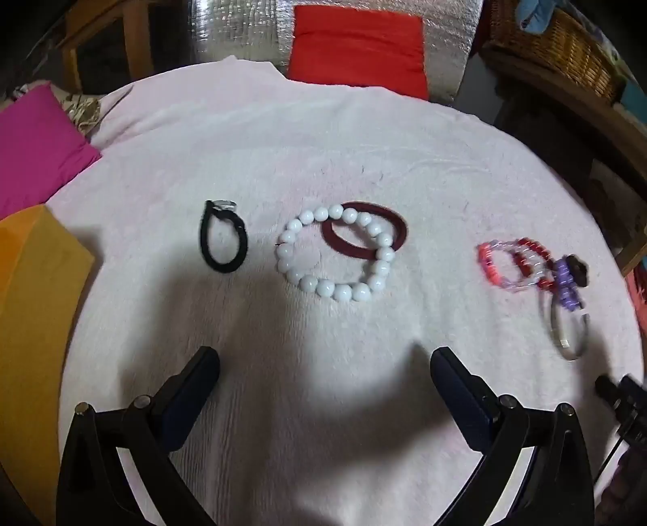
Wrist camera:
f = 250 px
Checking: how far is point x=129, y=386 from my camera right now? around 98 mm
Give me the range from the camera to point x=399, y=251. around 161 mm
How far do you reckon point x=129, y=386 is from point x=231, y=292? around 86 mm
Which is the far one, point x=237, y=452 or point x=352, y=343? point x=352, y=343
From the viewpoint of this shot, is point x=135, y=261 under 110 mm away? Return a boolean. false
What is the distance between point x=135, y=261 and point x=238, y=465, measured point to point? around 149 mm
Could you estimate how far point x=231, y=292 is from the camera? around 137 mm
